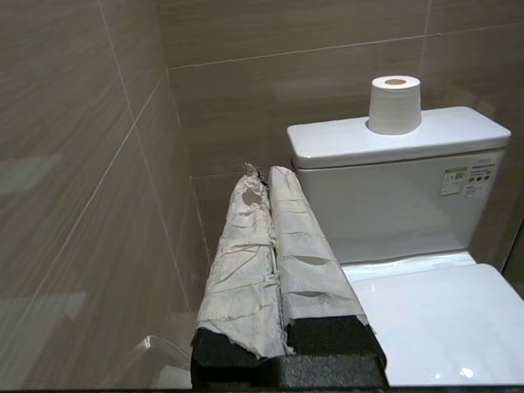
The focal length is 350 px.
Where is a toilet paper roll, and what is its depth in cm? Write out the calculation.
Pixel: (395, 100)
Edges: (394, 76), (394, 134)
Apparent span = 134 - 76 = 58 px
True span ≈ 12.0 cm
Depth = focal length × true span / apparent span = 350 × 12.0 / 58 = 72.4 cm
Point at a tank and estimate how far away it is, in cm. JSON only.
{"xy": [397, 187], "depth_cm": 73.2}
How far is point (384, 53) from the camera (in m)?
0.82
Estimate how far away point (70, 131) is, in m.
0.35
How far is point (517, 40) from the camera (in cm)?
80.7
